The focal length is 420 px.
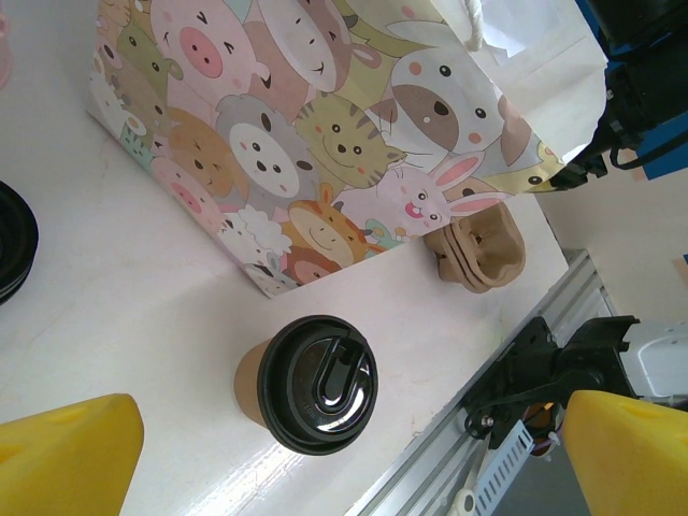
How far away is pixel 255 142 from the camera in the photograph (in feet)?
0.774

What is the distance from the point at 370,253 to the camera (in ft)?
0.834

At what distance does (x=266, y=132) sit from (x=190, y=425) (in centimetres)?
22.1

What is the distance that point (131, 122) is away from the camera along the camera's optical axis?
0.288m

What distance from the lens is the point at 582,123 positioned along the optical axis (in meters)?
0.201

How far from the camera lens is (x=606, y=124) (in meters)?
0.325

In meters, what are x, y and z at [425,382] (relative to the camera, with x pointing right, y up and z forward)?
(0.085, -0.132, 0.447)

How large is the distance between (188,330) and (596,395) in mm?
298

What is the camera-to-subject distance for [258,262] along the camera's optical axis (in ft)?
1.075

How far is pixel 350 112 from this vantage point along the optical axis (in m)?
0.192

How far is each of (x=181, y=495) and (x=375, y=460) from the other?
0.572 feet

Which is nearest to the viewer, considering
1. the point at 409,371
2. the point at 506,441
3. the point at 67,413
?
the point at 67,413

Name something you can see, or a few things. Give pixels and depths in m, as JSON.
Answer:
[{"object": "loose black lid", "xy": [11, 242], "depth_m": 0.251}]

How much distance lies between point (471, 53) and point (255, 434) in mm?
308

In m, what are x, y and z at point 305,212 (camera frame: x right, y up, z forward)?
(-0.023, 0.027, 0.256)

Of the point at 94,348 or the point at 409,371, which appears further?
the point at 409,371

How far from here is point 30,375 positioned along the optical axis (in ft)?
0.874

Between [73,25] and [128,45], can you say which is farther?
[73,25]
